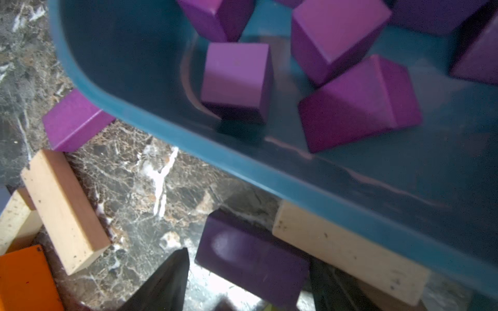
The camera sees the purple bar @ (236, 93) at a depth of 8 centimeters.
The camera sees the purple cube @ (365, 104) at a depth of 7 centimeters.
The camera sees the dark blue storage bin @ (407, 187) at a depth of 9 centimeters.
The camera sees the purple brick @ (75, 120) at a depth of 13 centimeters.
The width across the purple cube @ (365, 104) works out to 3 centimeters.
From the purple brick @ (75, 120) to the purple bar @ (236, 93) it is 13 centimeters.
